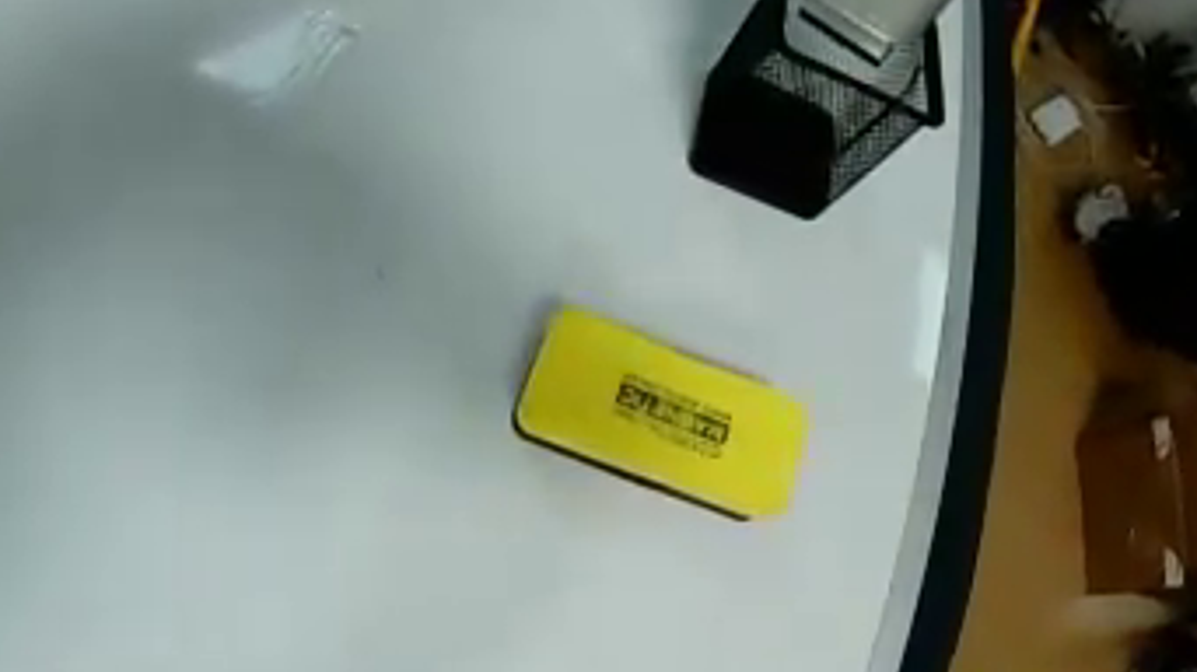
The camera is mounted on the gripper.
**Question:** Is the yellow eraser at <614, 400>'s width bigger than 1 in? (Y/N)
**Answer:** Y

